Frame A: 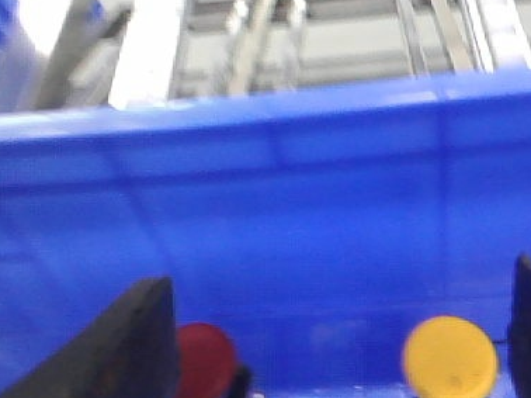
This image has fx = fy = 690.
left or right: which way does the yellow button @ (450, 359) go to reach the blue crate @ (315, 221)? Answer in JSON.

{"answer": "left"}

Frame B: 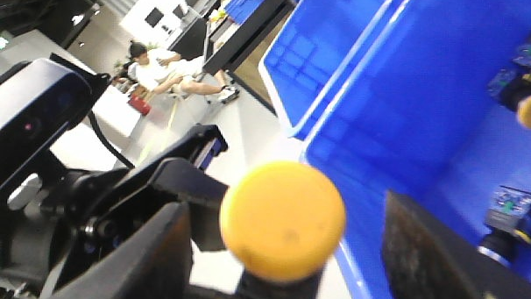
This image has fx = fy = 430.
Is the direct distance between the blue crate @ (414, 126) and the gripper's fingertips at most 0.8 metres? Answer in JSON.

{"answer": true}

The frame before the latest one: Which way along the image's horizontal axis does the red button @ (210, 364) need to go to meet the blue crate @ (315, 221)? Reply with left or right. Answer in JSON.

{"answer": "right"}

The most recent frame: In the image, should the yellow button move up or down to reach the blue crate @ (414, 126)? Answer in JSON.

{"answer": "up"}

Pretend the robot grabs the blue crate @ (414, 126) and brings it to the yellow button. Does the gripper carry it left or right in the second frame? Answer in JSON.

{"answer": "left"}

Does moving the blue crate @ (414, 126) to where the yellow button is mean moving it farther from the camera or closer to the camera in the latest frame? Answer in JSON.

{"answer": "closer"}

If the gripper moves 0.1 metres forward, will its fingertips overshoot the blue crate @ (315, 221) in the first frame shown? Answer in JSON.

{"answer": false}

